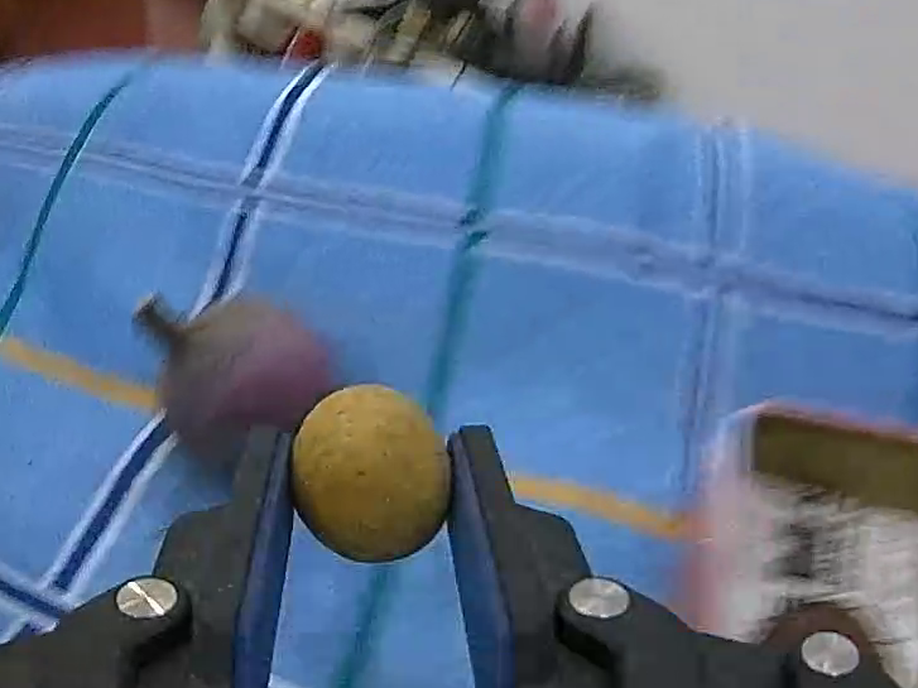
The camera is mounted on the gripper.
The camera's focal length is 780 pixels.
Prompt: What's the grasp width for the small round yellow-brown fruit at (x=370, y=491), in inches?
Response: It's about 0.9 inches across.

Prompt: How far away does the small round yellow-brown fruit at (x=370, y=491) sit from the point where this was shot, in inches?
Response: It's 4.1 inches away.

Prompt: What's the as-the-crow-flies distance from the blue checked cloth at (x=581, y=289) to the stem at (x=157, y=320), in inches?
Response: Approximately 5.0 inches.

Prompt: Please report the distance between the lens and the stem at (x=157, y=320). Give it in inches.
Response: Looks like 7.6 inches.

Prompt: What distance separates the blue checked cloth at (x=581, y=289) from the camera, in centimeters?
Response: The depth is 23.3 centimeters.

